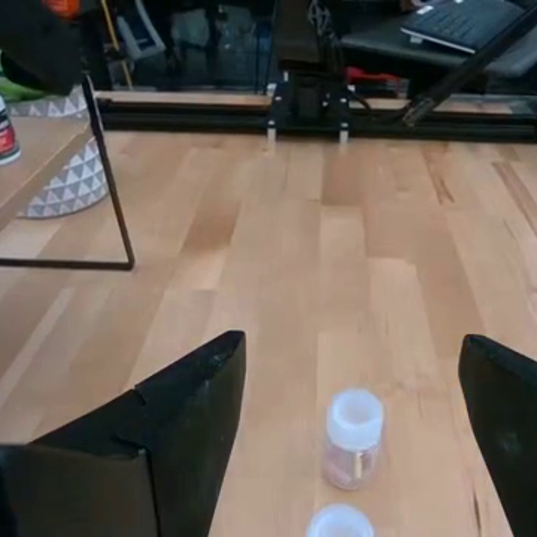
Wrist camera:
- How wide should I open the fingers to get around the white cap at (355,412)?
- 31 millimetres
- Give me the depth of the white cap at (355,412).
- 279 millimetres
